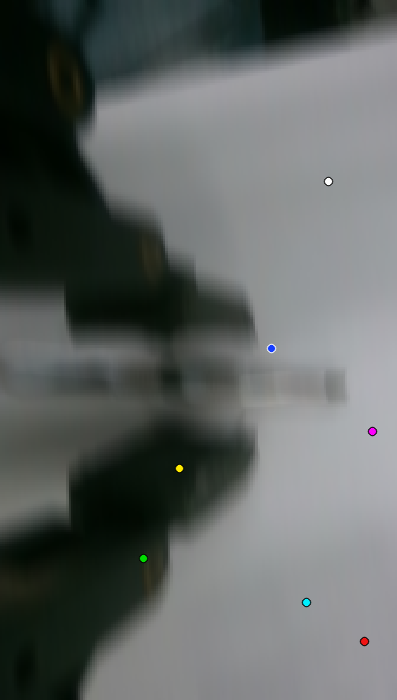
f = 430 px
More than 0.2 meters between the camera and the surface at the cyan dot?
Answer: No.
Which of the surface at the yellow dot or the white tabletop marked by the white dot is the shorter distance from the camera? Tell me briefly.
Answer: That's the surface at the yellow dot.
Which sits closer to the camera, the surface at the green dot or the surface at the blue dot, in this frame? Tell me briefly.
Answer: Going with the surface at the green dot.
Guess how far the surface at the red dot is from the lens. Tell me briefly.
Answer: Somewhere near 0.106 meters.
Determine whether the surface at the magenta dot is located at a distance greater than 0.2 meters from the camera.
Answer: No.
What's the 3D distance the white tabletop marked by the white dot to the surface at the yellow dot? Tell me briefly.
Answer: Straight line: 0.089 meters.
